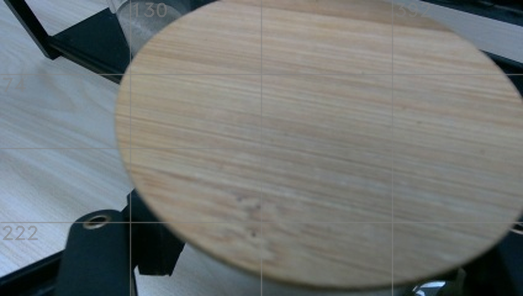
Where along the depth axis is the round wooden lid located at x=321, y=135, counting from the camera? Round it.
6 cm

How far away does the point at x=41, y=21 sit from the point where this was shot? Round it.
28 cm

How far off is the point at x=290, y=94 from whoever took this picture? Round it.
6 cm

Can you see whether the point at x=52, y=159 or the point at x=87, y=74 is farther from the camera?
the point at x=87, y=74

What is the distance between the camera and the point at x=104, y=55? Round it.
23 cm

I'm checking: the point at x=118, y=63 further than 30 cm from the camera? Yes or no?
no

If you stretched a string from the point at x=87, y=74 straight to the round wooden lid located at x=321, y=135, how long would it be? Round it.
25 cm

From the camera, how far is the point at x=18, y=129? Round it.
20 cm

